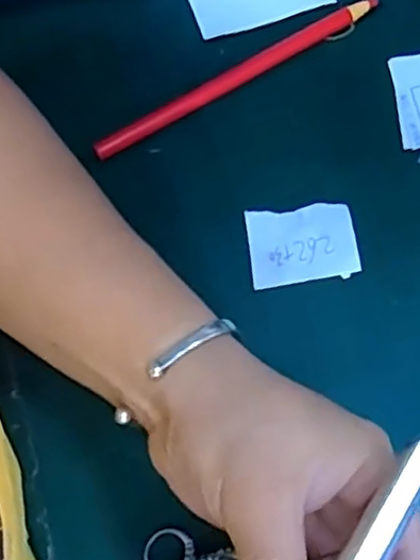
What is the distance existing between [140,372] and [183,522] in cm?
8.9

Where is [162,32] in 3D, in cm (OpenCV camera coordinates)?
(-2.3, -13.0, 37.8)

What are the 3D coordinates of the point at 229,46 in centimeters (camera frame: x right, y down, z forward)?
(1.2, -12.3, 37.2)

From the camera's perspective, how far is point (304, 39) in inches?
14.45

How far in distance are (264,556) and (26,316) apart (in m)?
0.127

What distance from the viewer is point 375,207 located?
341 mm

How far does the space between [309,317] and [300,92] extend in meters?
0.119

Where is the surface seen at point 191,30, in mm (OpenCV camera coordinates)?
(-8, -132, 377)

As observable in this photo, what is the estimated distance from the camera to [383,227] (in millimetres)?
340

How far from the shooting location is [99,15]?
1.270 ft

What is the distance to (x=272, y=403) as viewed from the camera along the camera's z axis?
9.07 inches

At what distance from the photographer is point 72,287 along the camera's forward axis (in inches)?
10.17

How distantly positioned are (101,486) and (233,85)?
0.208m

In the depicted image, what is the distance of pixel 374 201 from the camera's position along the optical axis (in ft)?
1.122

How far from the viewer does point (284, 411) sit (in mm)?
229

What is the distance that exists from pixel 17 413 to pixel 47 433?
0.060ft

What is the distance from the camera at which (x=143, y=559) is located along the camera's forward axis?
0.296 m
